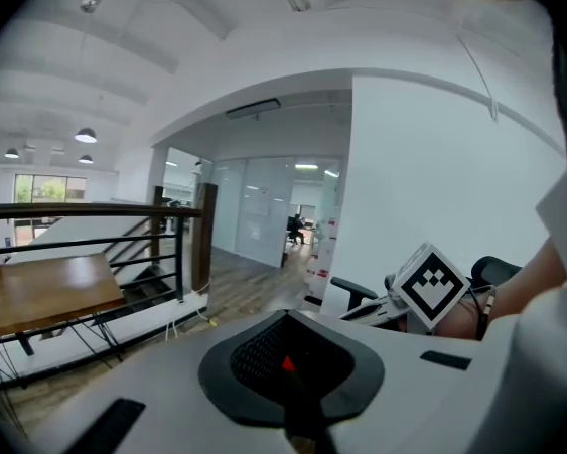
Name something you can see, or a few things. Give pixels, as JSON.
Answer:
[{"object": "black railing", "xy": [85, 211]}]

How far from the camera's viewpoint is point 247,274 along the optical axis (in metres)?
2.522

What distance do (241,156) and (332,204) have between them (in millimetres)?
2463

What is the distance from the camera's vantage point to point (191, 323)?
3.664 feet

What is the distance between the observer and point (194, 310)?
1.222 meters

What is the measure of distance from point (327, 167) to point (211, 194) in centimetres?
262.6

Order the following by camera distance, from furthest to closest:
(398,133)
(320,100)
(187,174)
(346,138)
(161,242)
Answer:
(187,174)
(161,242)
(346,138)
(320,100)
(398,133)

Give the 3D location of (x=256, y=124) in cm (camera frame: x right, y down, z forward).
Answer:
(-61.2, -233.3, 309.5)

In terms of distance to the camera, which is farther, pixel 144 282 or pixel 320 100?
pixel 320 100

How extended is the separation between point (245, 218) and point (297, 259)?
5.628 ft

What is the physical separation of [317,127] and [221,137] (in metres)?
2.479

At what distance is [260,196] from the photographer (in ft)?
11.052

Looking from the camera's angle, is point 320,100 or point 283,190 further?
point 283,190

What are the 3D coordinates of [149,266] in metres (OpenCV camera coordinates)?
(-2.182, 0.614, 1.968)

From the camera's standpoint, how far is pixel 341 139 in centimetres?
254.9

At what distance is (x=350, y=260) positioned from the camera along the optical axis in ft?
2.609

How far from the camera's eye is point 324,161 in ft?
9.662

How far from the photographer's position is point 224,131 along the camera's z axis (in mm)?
3355
